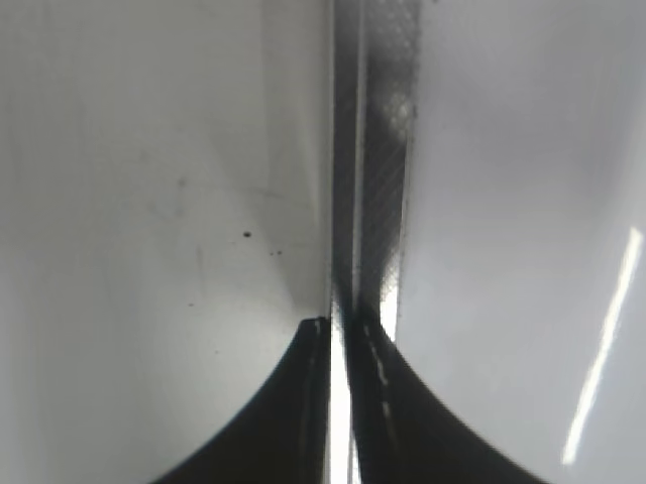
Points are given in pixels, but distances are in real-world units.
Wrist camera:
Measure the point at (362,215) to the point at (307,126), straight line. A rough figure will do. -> 2cm
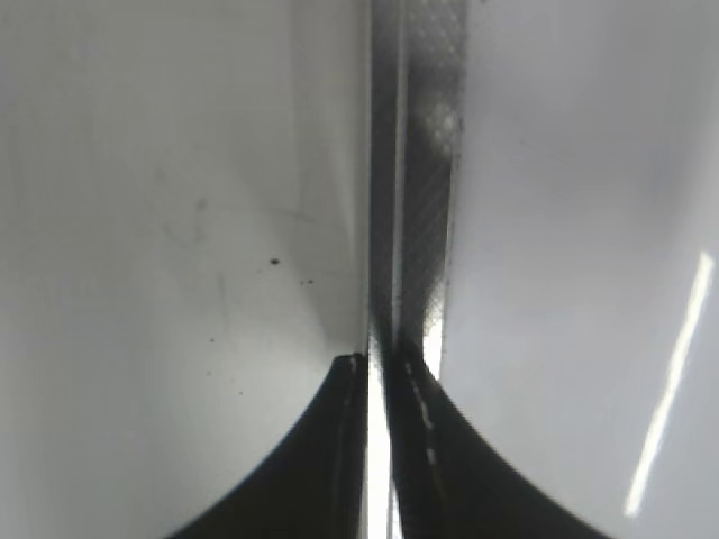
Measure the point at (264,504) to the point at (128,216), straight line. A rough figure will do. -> 6cm
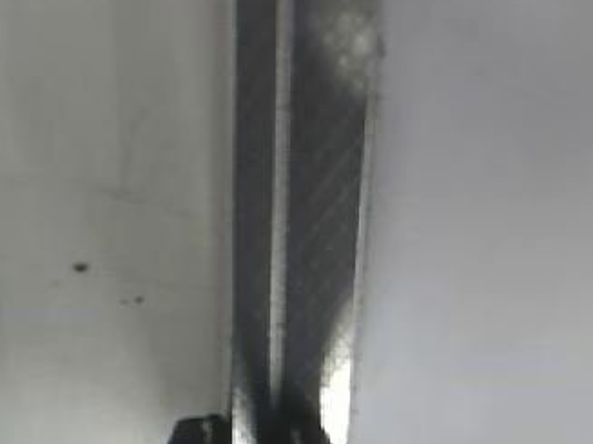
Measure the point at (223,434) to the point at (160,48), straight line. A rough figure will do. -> 5cm
